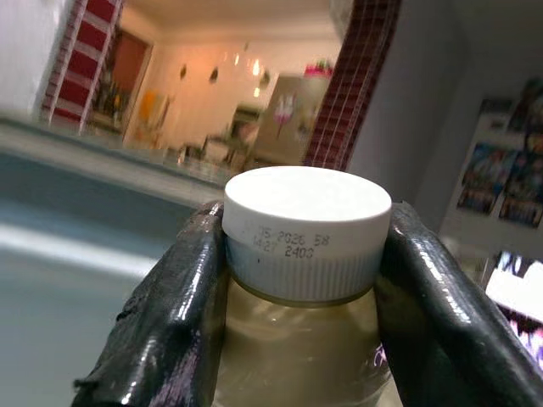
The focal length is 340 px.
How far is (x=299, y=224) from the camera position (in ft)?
0.211

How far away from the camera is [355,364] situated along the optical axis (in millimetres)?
76

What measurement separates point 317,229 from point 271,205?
0.011m

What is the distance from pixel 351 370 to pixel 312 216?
3.8cm

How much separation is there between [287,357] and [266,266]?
0.021 metres

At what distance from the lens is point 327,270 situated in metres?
0.066

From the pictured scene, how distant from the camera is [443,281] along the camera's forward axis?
61 millimetres

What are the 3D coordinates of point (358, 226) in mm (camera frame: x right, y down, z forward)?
(16, 6, 65)

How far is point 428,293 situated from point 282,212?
30mm

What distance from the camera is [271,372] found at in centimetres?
7.4

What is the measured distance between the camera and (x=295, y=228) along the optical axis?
2.54 inches

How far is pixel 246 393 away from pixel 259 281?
0.098 feet

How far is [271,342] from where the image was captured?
2.82 inches

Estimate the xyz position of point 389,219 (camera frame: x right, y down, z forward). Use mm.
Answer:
(24, 5, 71)

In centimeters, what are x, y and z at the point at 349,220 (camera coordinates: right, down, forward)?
(1.5, 0.4, 6.4)

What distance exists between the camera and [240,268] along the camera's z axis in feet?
0.233

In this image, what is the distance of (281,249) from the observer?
6.6cm

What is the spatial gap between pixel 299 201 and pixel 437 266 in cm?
2.9
